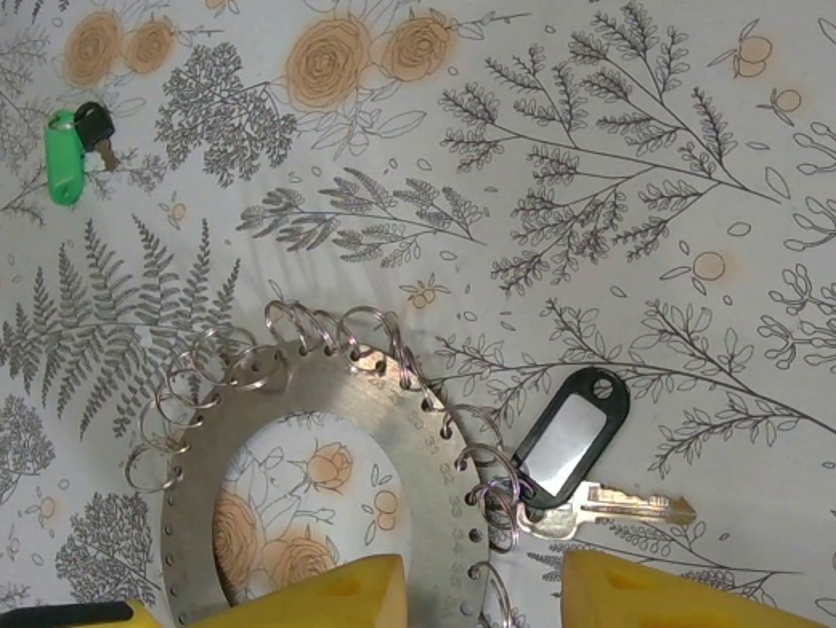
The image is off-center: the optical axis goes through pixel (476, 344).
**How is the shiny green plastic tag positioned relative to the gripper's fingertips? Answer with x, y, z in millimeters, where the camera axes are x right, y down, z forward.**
(-201, -130, 206)

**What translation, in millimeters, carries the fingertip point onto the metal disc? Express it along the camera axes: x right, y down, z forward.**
(-43, -18, 132)

